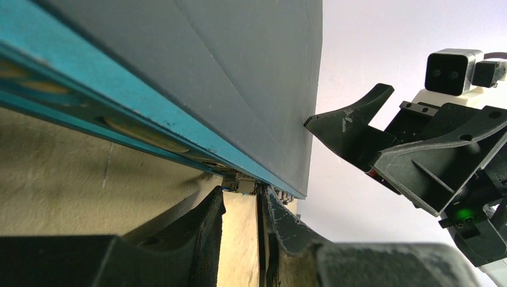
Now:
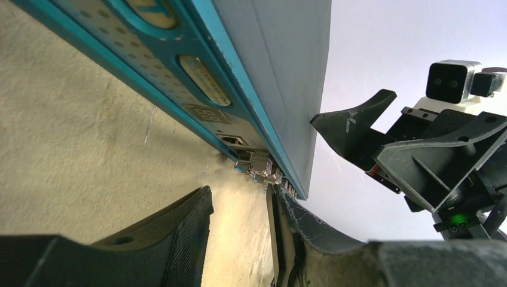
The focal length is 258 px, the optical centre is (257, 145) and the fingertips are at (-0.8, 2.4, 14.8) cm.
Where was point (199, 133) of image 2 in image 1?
[175, 160]
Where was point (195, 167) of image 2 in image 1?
[173, 195]
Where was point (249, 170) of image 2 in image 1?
[235, 189]
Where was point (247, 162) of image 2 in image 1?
[233, 182]
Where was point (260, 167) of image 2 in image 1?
[247, 188]
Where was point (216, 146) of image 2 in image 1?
[198, 167]
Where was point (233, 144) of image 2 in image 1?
[215, 166]
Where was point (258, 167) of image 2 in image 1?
[245, 188]
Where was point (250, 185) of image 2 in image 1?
[242, 195]
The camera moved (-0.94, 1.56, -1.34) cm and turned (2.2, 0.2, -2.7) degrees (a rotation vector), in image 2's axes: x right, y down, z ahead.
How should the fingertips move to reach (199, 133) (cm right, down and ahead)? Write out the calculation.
Same point in image 1: (175, 160)
Lens distortion: small
With the camera's turn undone = (175, 160) rotated by (-2.2, -0.2, 2.7) degrees = (173, 166)
Disparity in y = 166 - 133 = 33 px
Pixels from centre = 166 - 145 = 21 px
Depth = (focal length × move down - pixels from centre × move ahead) / disparity = (258 × 1.56 - 21 × (-1.34)) / 33 = (402.48 - (-28.14)) / 33 = 430.62 / 33 = 13.0 cm
Right of the camera = (x - centre x) × depth / focal length = (199 - 257) × 13.0 / 258 = -2.9 cm
Down from the camera = (y - centre y) × depth / focal length = (133 - 145) × 13.0 / 258 = -0.6 cm
From the fingertips = (right, down, depth) - fingertips = (-2.9, -0.6, 13.0) - (-0.8, 2.4, 14.8) = (-2.1, -3.0, -1.8) cm
Would closing now pinch that exact spot? no
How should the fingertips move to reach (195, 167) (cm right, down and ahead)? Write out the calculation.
Same point in image 1: (173, 195)
Lens distortion: small
With the camera's turn undone = (173, 195) rotated by (-2.2, -0.2, 2.7) degrees = (169, 201)
Disparity in y = 201 - 167 = 34 px
Pixels from centre = 201 - 145 = 56 px
Depth = (focal length × move down - pixels from centre × move ahead) / disparity = (258 × 1.56 - 56 × (-1.34)) / 34 = (402.48 - (-75.04)) / 34 = 477.52 / 34 = 14.0 cm
Right of the camera = (x - centre x) × depth / focal length = (195 - 257) × 14.0 / 258 = -3.4 cm
Down from the camera = (y - centre y) × depth / focal length = (167 - 145) × 14.0 / 258 = 1.2 cm
From the fingertips = (right, down, depth) - fingertips = (-3.4, 1.2, 14.0) - (-0.8, 2.4, 14.8) = (-2.6, -1.2, -0.8) cm
Would closing now pinch that exact spot? maybe
